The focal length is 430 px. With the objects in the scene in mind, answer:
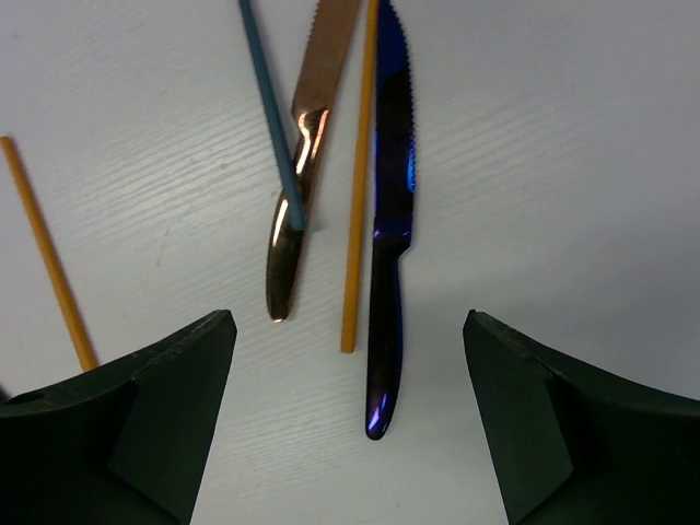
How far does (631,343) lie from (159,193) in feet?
0.797

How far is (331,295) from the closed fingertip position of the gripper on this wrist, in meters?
0.068

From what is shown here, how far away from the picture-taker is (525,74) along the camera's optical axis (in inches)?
7.52

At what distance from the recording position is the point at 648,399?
7.0 centimetres

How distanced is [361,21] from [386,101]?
39mm

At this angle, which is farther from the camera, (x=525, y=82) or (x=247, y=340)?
(x=247, y=340)

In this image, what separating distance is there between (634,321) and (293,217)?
165 millimetres

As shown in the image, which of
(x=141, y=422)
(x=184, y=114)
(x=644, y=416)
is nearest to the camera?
(x=644, y=416)

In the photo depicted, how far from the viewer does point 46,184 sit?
0.758 ft

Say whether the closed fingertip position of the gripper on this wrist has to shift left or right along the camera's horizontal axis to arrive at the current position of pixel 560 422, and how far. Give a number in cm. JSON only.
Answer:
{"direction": "right", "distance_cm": 4.0}

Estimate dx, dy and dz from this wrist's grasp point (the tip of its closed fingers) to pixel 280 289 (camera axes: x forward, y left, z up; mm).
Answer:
(67, 33, 7)

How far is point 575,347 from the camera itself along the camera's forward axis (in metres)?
0.203

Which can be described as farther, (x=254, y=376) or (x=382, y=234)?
(x=254, y=376)

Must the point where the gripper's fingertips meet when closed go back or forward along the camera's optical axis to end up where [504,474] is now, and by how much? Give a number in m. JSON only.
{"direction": "back", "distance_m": 0.039}

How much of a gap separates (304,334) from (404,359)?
5.2 cm

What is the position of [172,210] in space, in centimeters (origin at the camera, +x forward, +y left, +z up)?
(22.3, 9.0, 2.6)

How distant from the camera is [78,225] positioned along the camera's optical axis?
0.759 ft

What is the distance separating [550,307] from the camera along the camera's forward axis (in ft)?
0.663

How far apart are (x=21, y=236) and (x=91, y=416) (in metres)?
0.221

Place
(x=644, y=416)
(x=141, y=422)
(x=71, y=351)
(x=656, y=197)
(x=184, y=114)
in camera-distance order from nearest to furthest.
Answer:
1. (x=644, y=416)
2. (x=141, y=422)
3. (x=656, y=197)
4. (x=184, y=114)
5. (x=71, y=351)

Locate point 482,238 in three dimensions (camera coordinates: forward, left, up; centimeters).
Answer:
(20.2, -6.4, 1.0)

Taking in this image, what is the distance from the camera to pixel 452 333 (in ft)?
0.689

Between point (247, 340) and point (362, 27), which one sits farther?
point (247, 340)

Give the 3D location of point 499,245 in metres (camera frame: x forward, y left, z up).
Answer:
(0.202, -0.072, 0.007)

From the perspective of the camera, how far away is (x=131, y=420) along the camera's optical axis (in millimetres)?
82

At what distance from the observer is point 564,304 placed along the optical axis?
0.659ft

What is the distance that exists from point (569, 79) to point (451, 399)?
0.521ft
